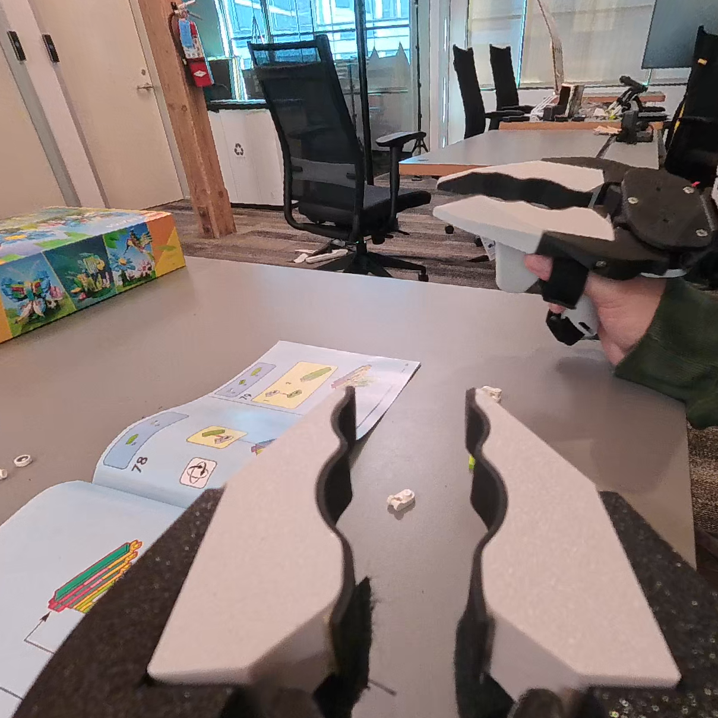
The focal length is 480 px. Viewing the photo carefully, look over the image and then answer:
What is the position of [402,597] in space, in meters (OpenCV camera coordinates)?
(0.019, 0.101, 0.186)

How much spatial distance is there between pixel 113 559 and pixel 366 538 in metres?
0.110

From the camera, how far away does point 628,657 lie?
5.5 cm

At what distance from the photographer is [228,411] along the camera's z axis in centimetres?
32.1

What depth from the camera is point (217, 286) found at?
57.1 centimetres

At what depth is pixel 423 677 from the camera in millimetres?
155

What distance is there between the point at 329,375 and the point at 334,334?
0.074 metres

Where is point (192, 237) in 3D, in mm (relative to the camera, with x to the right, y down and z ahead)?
(-1169, -821, 3834)

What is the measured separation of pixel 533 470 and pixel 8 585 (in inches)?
8.91

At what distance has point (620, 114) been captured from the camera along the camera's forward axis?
2536mm

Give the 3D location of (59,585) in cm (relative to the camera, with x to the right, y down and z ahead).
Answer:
(-12.4, 9.7, 20.2)

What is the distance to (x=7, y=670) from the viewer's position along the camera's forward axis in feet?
0.567

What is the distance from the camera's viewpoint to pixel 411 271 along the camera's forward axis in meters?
2.801

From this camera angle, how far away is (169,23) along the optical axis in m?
3.272

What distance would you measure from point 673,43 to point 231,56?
4.197 meters

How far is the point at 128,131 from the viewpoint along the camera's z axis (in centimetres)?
469.6
